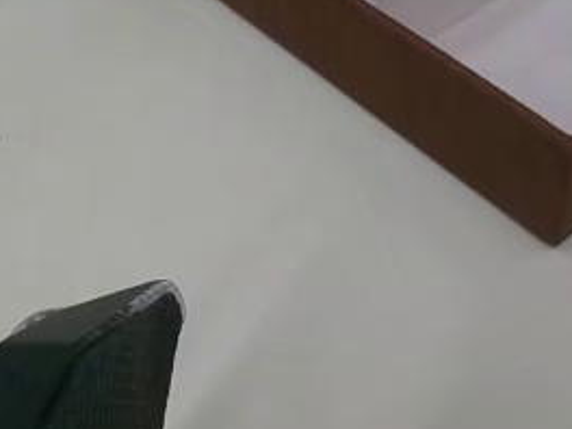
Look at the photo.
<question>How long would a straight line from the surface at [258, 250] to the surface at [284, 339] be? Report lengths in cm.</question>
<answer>2.2 cm</answer>
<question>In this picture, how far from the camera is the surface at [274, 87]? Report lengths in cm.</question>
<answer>20.2 cm</answer>
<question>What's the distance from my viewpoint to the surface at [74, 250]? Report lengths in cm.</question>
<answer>17.5 cm</answer>
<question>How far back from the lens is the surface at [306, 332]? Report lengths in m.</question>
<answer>0.156 m</answer>
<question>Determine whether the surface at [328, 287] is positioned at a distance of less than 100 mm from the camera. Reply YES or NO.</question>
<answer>NO</answer>
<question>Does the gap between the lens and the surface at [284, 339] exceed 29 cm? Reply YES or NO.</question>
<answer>NO</answer>
